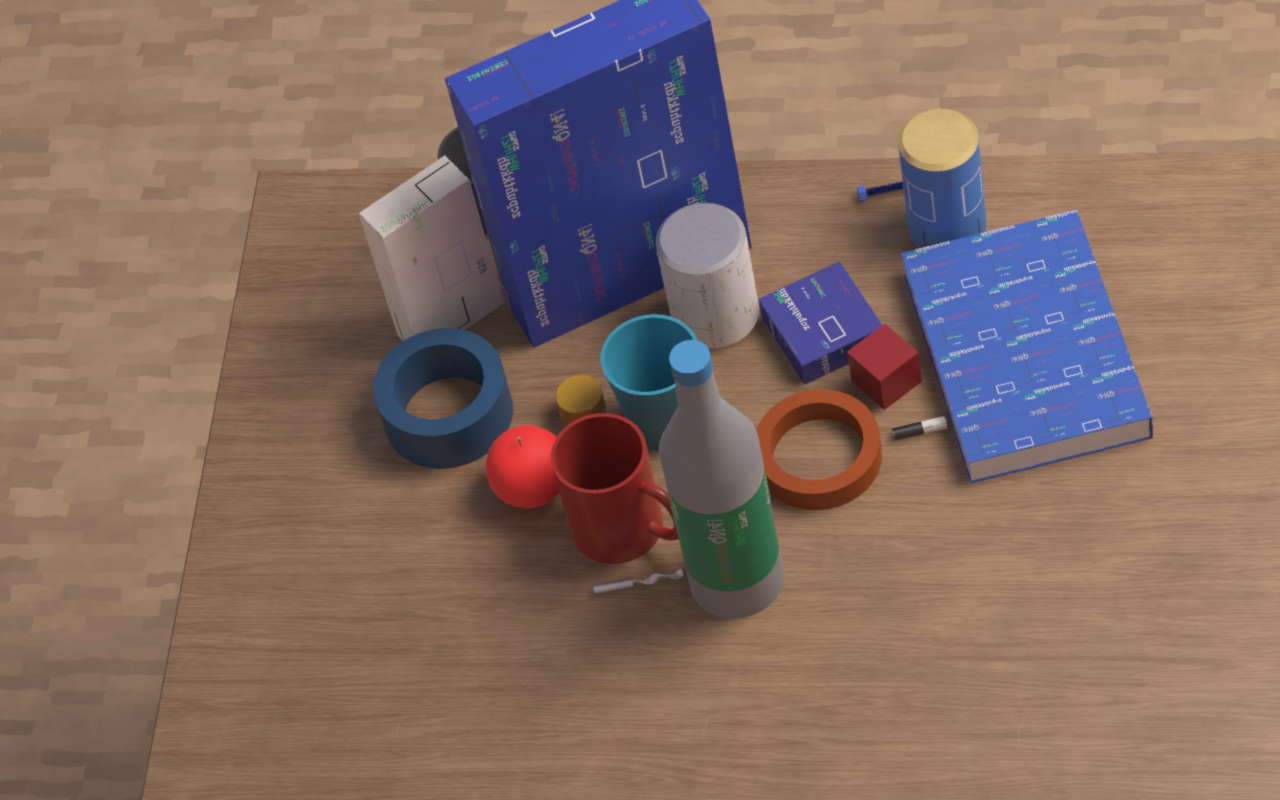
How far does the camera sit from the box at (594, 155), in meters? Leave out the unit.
2.87
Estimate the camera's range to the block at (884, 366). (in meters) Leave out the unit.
2.90
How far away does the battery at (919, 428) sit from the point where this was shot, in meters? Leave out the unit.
2.90
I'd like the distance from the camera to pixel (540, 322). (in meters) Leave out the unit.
2.99
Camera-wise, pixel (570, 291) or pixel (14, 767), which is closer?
pixel (570, 291)
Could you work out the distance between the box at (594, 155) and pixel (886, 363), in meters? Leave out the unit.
0.29
